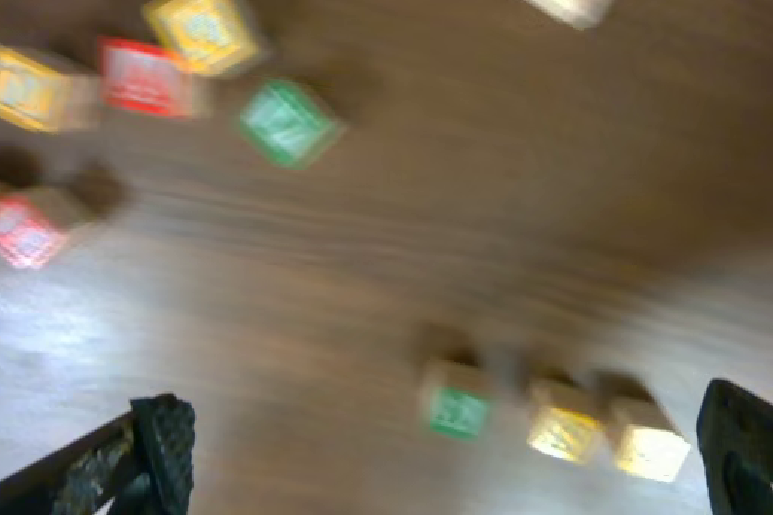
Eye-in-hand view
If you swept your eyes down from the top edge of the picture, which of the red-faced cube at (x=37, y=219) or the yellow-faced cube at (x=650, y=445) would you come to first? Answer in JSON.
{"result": "the red-faced cube"}
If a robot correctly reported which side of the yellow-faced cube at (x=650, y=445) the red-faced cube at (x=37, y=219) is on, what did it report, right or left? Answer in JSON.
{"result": "left"}
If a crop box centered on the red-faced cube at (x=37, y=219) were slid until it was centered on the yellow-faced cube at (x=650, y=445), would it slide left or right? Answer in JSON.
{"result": "right"}
